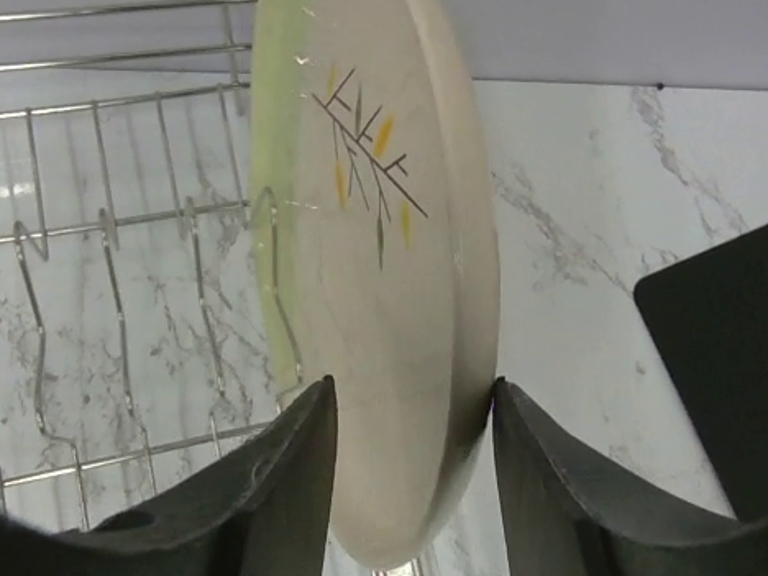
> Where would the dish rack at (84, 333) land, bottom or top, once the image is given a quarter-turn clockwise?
top
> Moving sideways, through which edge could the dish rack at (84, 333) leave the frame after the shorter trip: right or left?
left
